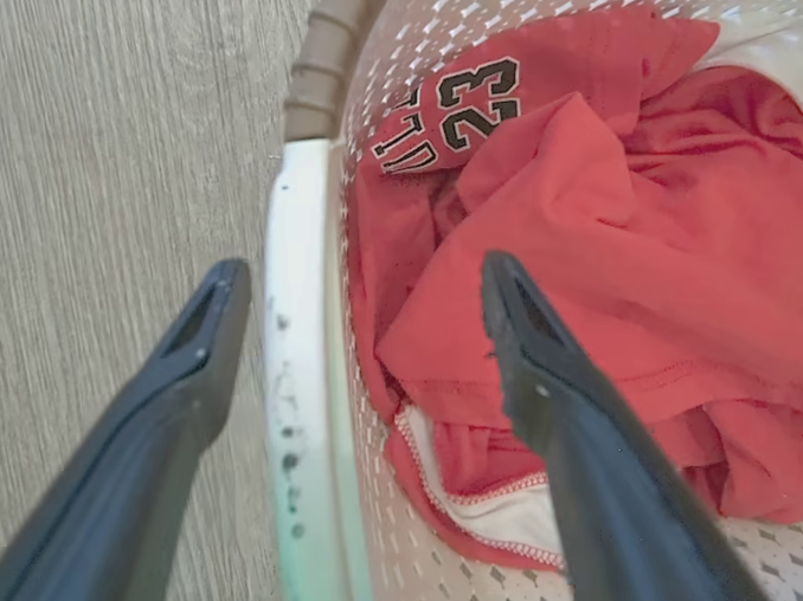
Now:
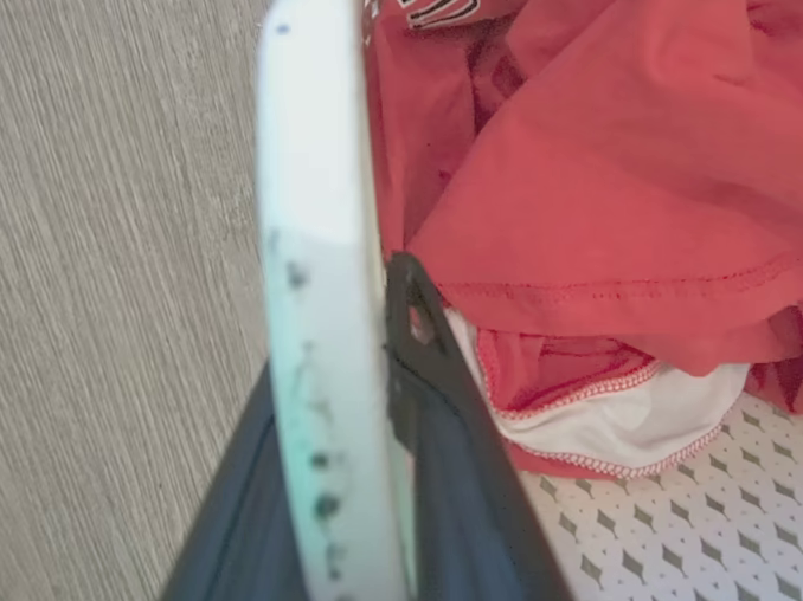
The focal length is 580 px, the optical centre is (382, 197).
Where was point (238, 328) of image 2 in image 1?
[225, 439]
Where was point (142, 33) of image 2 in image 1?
[166, 159]
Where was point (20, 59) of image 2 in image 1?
[52, 175]
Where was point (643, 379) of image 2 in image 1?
hidden
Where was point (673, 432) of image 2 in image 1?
hidden
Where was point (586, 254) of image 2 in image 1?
hidden
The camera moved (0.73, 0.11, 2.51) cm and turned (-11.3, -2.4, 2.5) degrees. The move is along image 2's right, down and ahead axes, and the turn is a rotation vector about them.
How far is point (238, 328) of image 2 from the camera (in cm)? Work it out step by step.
In image 1: (225, 439)
Lens distortion: small
Corrected for the turn = (225, 439) rotated by (11.3, 2.4, -2.5) degrees = (267, 317)
Disparity in x = 267 - 238 = 29 px
Pixels from centre = 267 - 382 = -115 px
Depth = (focal length · move right - pixels from centre · move ahead) / disparity = (580 · 0.73 - (-115) · 2.51) / 29 = (423.4 - (-288.65)) / 29 = 712.05 / 29 = 24.6 cm
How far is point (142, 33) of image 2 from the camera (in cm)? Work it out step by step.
In image 1: (166, 159)
Lens distortion: small
Corrected for the turn = (166, 159) rotated by (11.3, 2.4, -2.5) degrees = (183, 52)
Disparity in x = 183 - 142 = 41 px
Pixels from centre = 183 - 382 = -199 px
Depth = (focal length · move right - pixels from centre · move ahead) / disparity = (580 · 0.73 - (-199) · 2.51) / 41 = (423.4 - (-499.49)) / 41 = 922.89 / 41 = 22.5 cm
